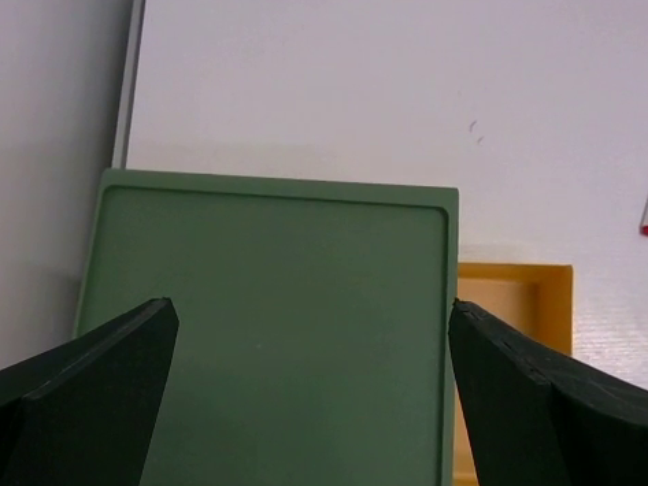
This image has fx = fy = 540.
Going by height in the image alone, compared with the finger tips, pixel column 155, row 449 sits lower.
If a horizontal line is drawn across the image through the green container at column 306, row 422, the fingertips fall above it.
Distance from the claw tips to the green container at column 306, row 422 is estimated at 5.4 inches.
